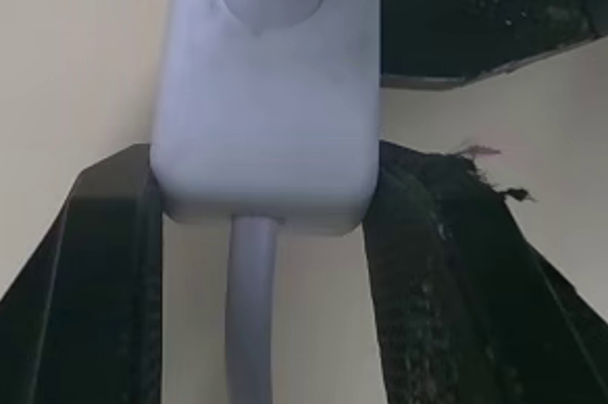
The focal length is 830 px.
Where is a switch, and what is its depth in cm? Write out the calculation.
Location: (269, 40)
Endpoints: (170, 9), (378, 29)
Span in pixels = √((378 - 170)² + (29 - 9)²) = 209 px
Real span ≈ 2.4 cm
Distance = focal length · real span / span in pixels = 830 · 2.4 / 209 = 9.5 cm
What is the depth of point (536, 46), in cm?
12.9
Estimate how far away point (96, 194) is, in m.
0.085
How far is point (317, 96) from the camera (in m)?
0.090
